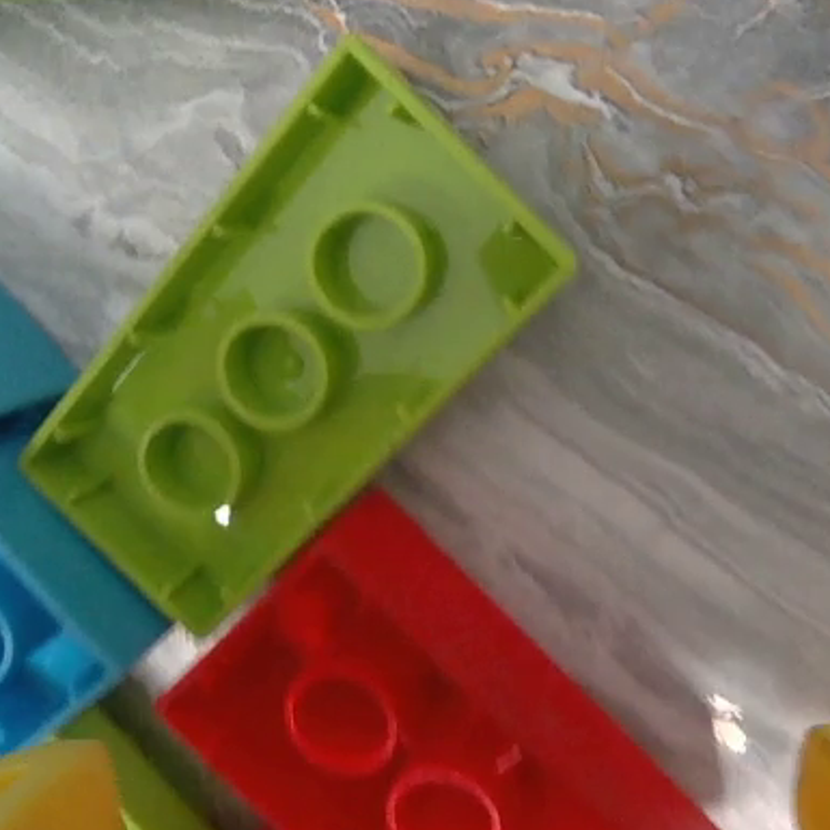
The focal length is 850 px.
### If the lime brick at (296, 378) drifted to the left in the image, would it gain clearance from the upside-down red brick at (445, 779)?
yes

### Knock the lime brick at (296, 378) into the upside-down red brick at (445, 779): which way does the upside-down red brick at (445, 779) go on camera, right or left?
right

### If y coordinates were measured upward from the bottom edge of the photo, which of the lime brick at (296, 378) or the upside-down red brick at (445, 779) would have the larger y?
the lime brick

